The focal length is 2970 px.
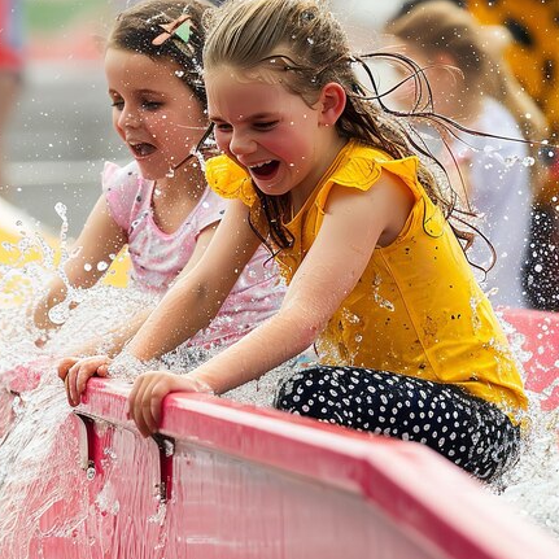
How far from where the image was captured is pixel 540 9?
10.7 meters

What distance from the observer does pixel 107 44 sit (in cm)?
631

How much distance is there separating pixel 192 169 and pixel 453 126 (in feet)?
4.54

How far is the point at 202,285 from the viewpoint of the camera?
5.11 m

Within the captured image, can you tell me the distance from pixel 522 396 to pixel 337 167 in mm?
549

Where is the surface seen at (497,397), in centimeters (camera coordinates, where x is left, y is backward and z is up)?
(-35, -483, -19)

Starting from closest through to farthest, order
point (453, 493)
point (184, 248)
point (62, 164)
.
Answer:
point (453, 493)
point (184, 248)
point (62, 164)

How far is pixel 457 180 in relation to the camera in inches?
307

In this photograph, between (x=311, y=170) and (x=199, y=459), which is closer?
(x=199, y=459)

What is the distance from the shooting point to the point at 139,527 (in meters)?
4.36

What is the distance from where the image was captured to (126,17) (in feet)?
20.3

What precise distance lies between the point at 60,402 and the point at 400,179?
748 mm

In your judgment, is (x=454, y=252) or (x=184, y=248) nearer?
(x=454, y=252)

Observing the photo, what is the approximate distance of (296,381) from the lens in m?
4.43

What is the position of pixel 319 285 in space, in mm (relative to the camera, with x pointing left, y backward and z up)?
(-59, -4349, -10)

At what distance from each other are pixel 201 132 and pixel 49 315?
1.81ft

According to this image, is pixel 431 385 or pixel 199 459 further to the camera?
pixel 431 385

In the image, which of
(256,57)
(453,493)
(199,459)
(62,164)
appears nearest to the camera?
(453,493)

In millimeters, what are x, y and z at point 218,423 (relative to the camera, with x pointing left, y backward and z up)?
(73, -3531, -171)

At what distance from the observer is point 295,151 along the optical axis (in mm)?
4618

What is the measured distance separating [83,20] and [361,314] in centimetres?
1843

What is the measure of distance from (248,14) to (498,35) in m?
5.52

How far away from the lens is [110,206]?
6.73 m
